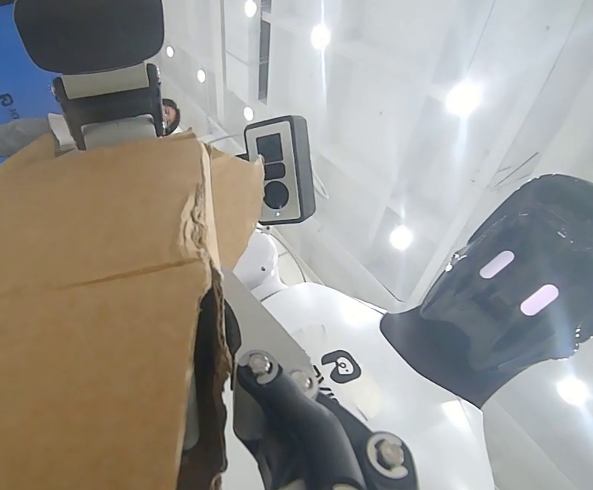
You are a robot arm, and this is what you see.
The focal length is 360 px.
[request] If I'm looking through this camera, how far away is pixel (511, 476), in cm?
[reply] Approximately 400.2 cm.
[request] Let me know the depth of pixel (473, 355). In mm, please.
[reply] About 427 mm from the camera.
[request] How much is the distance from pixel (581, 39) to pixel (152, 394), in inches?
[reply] That's roughly 171.3 in.
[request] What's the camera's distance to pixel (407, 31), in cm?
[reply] Maybe 408.3 cm.
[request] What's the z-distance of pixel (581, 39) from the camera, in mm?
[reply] It's 3335 mm away.
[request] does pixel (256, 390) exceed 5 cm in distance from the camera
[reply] Yes.
